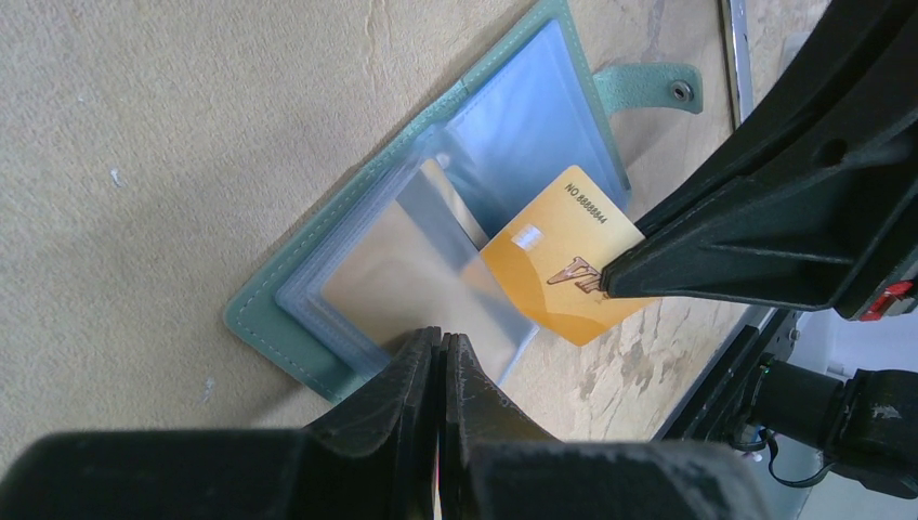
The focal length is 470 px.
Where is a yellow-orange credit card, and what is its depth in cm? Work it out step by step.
Pixel: (546, 255)
Opposite edges: (524, 314), (627, 218)
Span in pixels = sqrt((627 - 524)^2 + (314 - 218)^2) = 141 px
Real span ≈ 5.3 cm
Distance = focal length * real span / span in pixels = 470 * 5.3 / 141 = 17.7 cm
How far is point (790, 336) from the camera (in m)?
0.467
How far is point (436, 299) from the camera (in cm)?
15.5
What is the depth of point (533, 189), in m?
0.179
